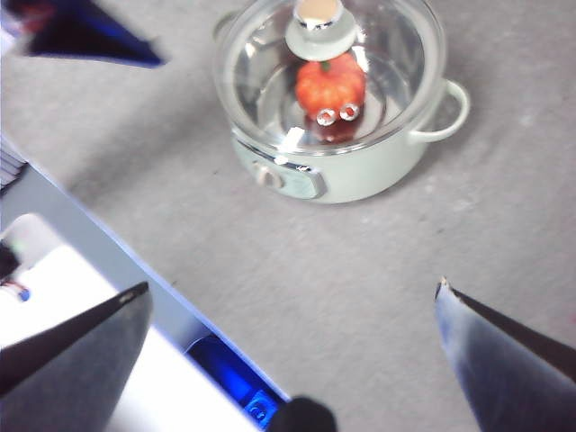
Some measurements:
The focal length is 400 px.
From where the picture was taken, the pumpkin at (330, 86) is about 0.44 meters away.
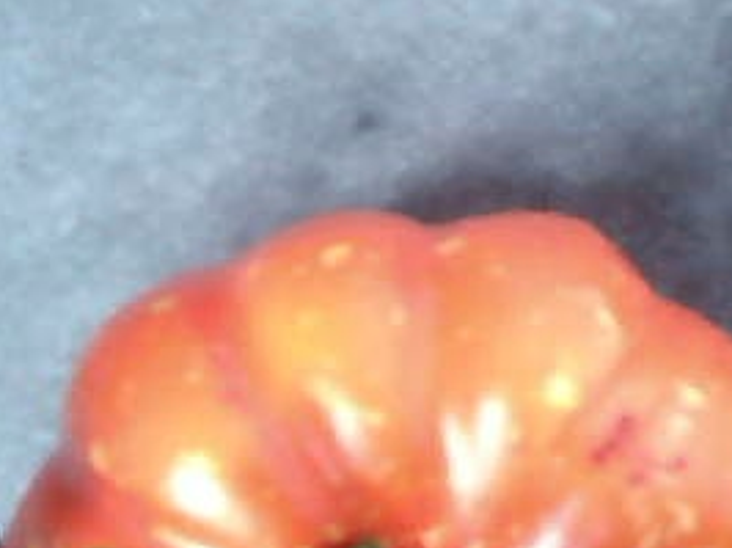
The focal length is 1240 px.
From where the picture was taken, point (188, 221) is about 0.16 meters away.
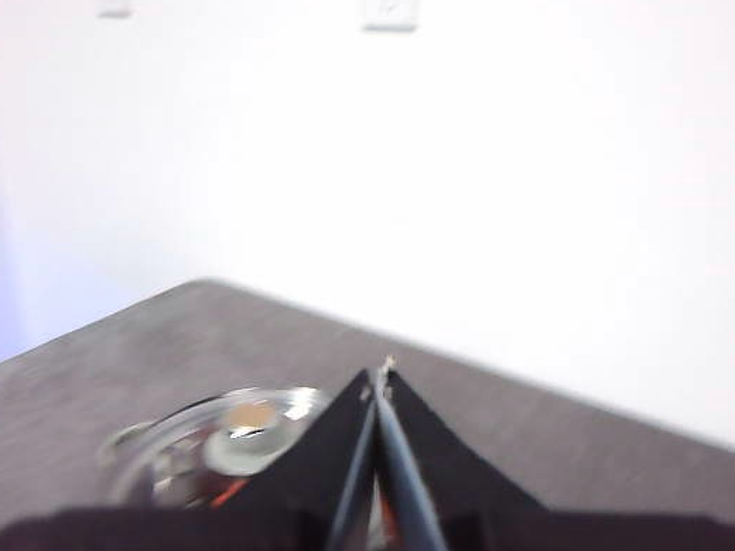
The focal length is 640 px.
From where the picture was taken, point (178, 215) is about 1.20 meters away.
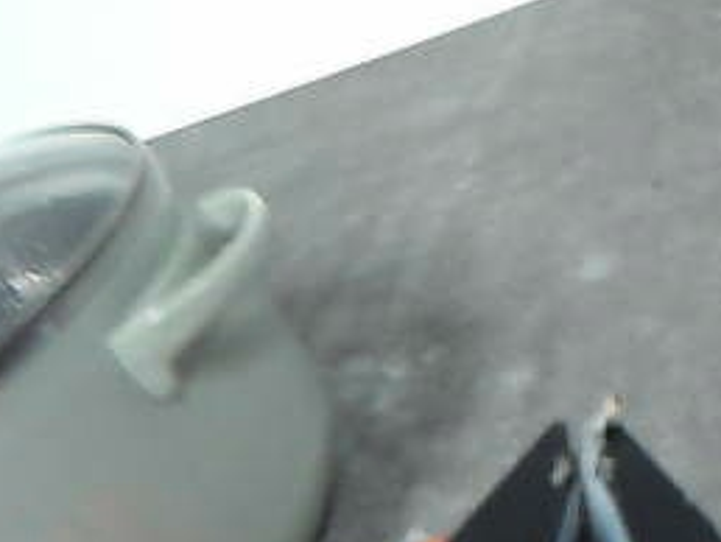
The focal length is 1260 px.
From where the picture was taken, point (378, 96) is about 0.80 meters away.
